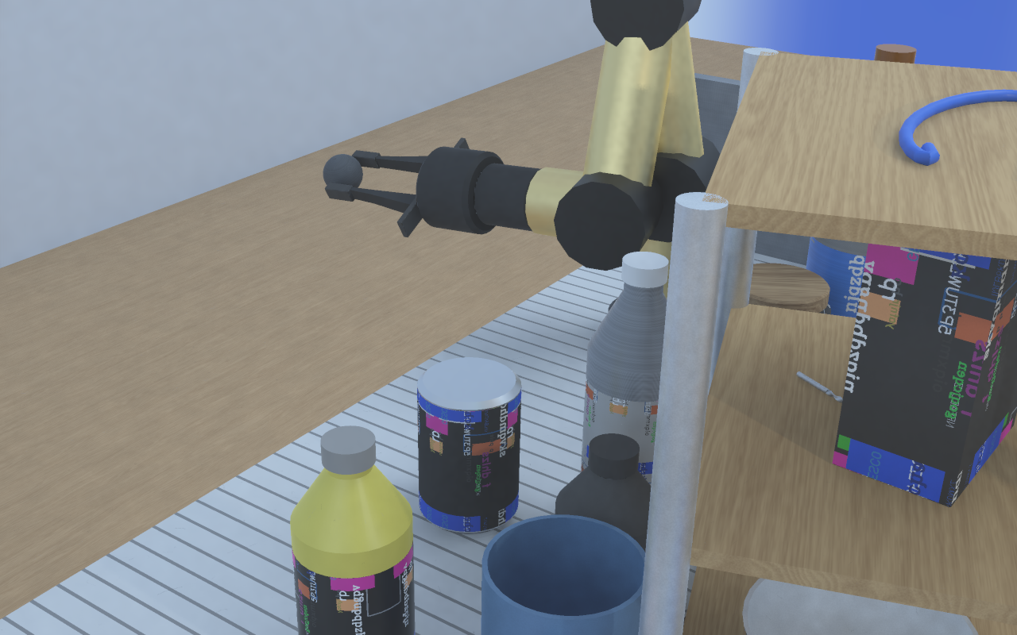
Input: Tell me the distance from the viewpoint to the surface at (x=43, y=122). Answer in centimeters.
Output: The depth is 294.3 centimeters.
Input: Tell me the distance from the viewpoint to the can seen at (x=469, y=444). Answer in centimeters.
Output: The depth is 80.7 centimeters.
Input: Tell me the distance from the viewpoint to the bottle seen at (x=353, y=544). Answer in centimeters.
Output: The depth is 63.4 centimeters.
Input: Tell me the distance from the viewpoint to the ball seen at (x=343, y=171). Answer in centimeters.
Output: The depth is 115.3 centimeters.
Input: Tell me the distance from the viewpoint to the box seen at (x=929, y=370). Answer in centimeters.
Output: The depth is 55.6 centimeters.
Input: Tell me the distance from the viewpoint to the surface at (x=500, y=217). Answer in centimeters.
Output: The depth is 105.2 centimeters.
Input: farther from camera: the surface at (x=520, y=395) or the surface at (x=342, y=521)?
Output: the surface at (x=520, y=395)
